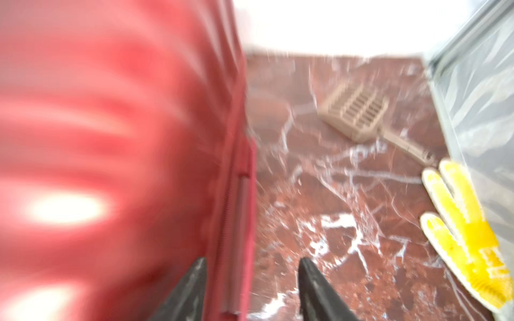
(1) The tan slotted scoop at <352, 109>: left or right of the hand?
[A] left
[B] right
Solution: [B]
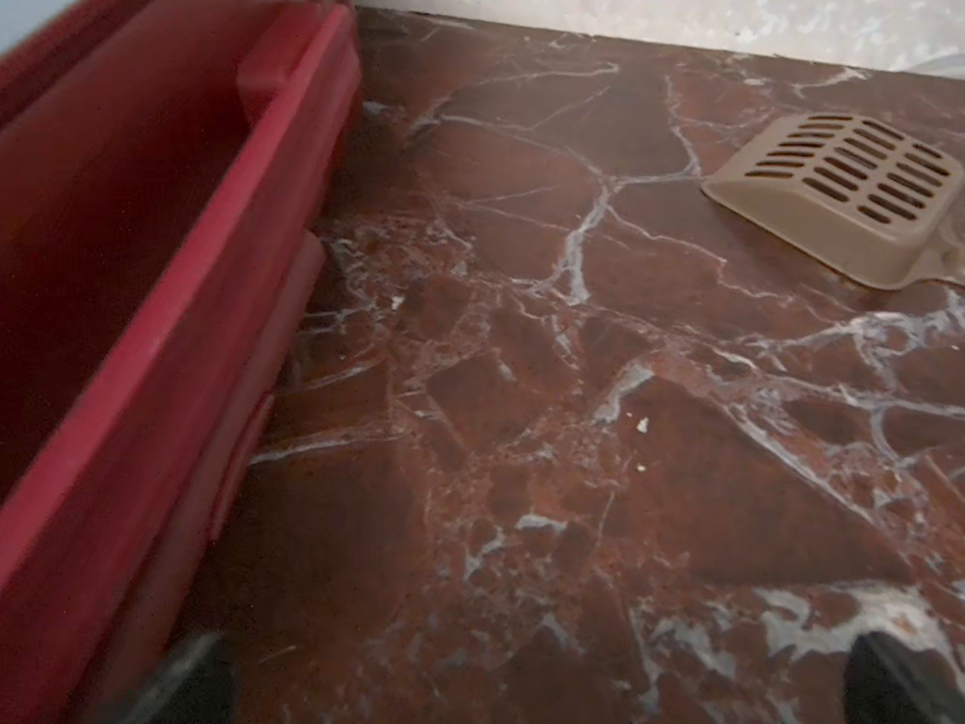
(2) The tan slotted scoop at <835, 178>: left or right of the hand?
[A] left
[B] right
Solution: [B]
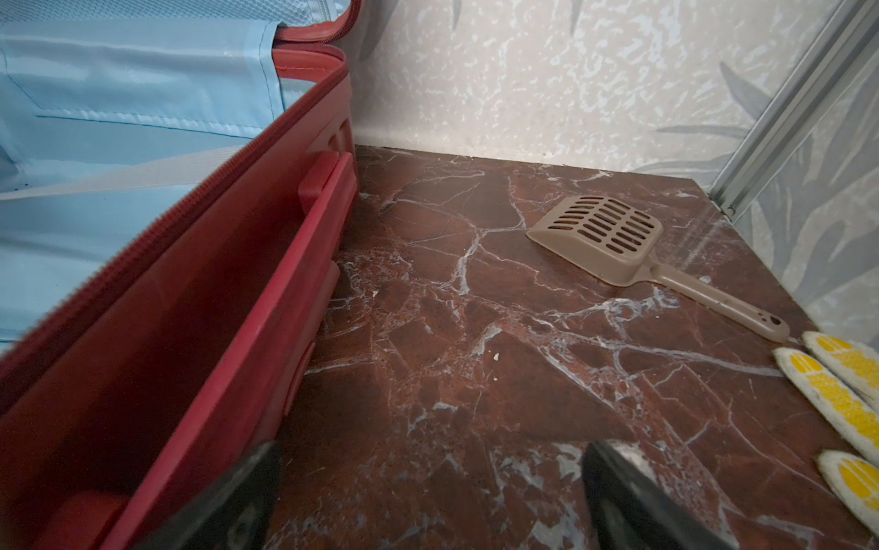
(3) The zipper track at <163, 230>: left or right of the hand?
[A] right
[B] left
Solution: [B]
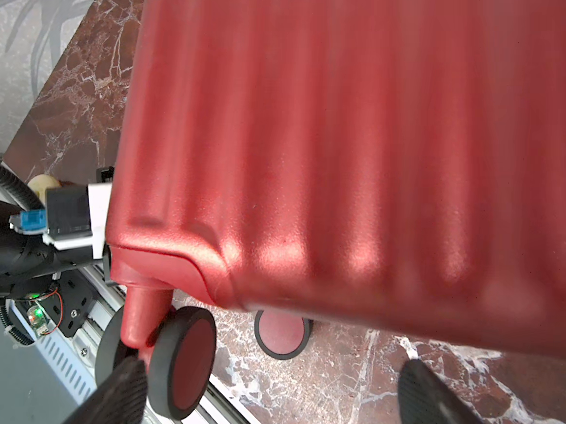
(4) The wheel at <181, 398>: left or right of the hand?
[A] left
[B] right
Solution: [A]
